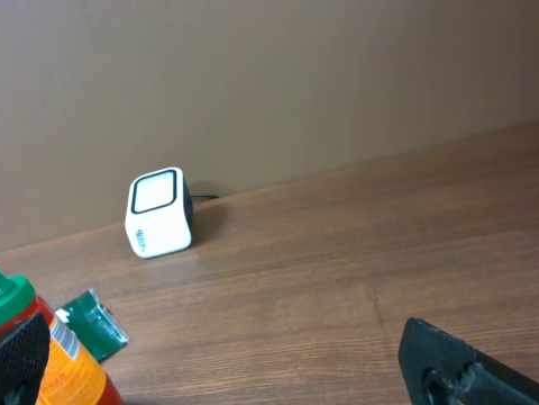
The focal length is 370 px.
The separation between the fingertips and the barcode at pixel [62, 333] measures 7.4 inches.
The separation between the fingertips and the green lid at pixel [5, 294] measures 7.1 inches.
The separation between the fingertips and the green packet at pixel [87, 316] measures 15.4 inches.
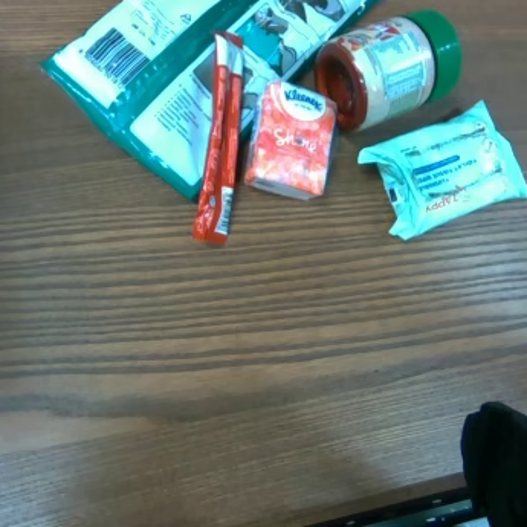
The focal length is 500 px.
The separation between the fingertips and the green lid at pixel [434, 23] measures 13.4 inches.
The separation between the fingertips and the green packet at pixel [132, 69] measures 12.1 inches.
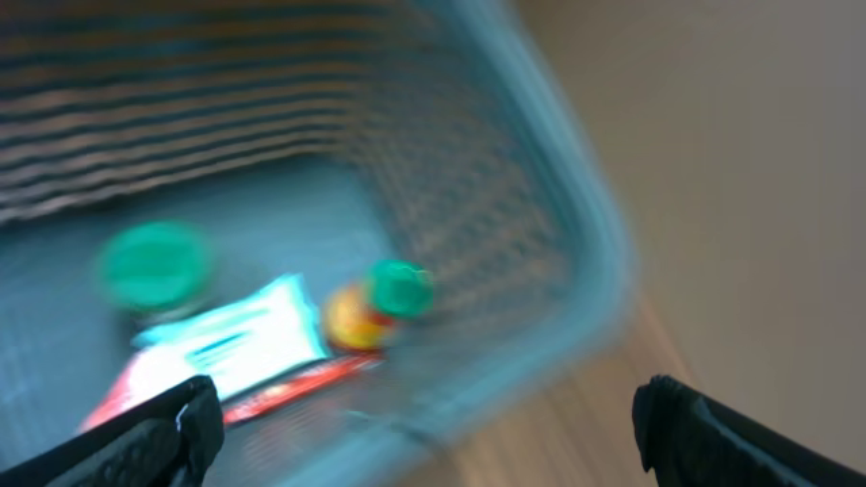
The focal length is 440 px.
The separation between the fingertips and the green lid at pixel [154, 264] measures 12.8 inches.
